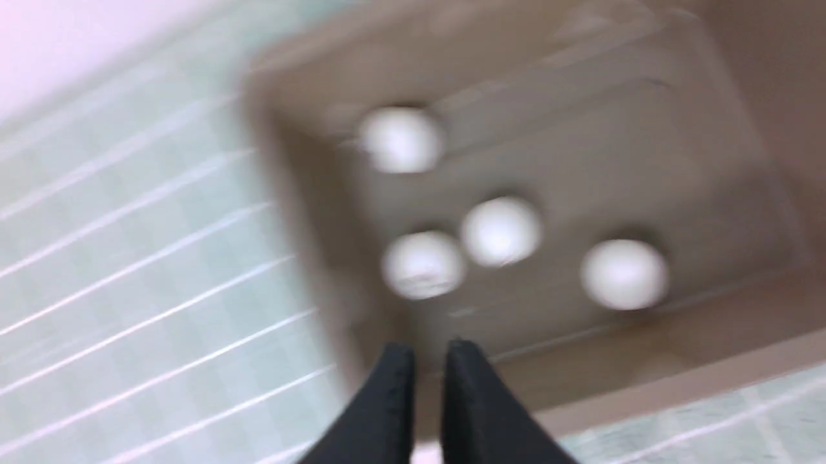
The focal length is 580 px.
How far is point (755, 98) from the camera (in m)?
0.356
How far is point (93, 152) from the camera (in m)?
0.432
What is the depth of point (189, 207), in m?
0.417
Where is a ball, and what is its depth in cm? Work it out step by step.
Pixel: (623, 263)
Edges: (624, 240), (624, 309)
Size in pixels = 309 - 240 = 69 px
Actual size ~ 4.1 cm
Distance = focal length * actual size / size in pixels = 580 * 4.1 / 69 = 34.5 cm
